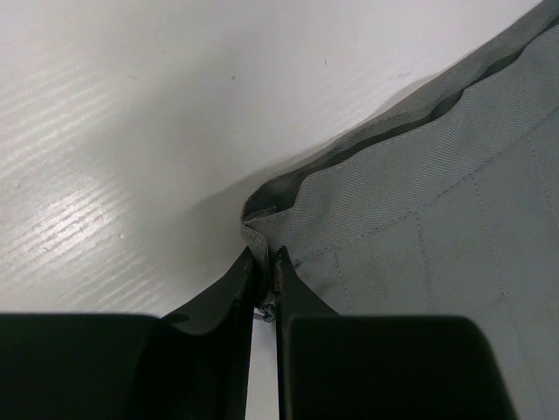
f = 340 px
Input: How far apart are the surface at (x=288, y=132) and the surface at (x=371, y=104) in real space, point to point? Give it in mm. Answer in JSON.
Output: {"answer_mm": 40}
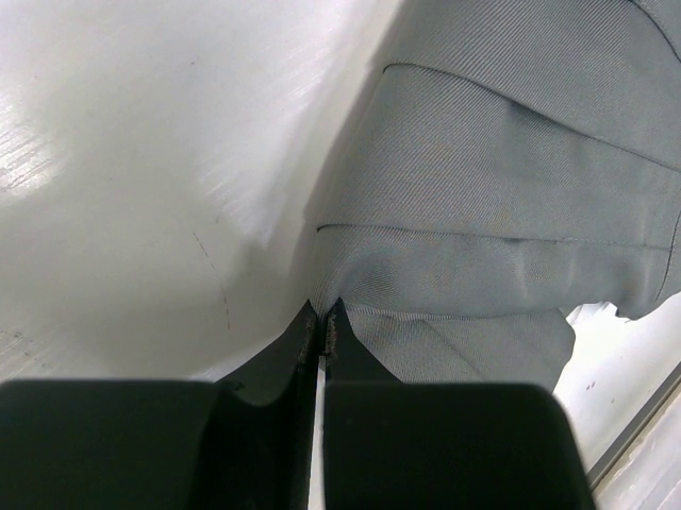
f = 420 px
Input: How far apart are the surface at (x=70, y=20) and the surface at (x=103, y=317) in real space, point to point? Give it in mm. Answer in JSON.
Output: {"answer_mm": 74}
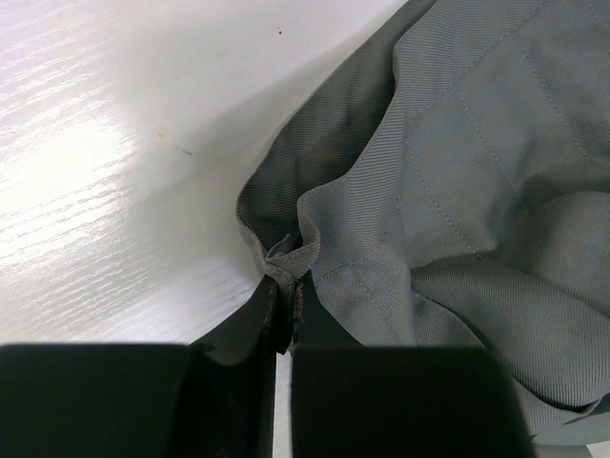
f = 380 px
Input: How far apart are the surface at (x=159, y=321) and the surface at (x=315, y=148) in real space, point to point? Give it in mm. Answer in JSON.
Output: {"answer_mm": 106}
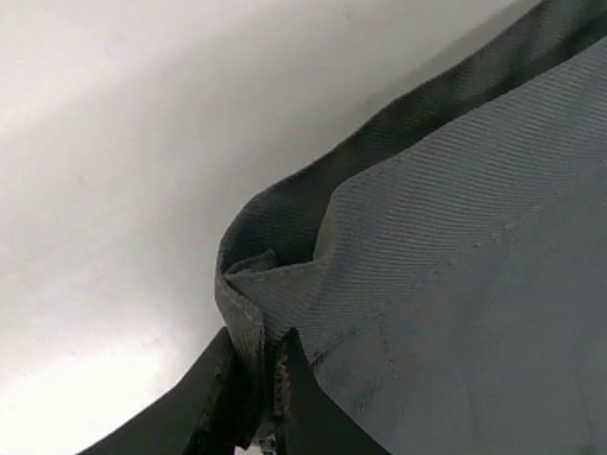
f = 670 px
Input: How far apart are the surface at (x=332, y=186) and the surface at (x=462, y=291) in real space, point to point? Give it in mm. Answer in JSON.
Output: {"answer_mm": 70}
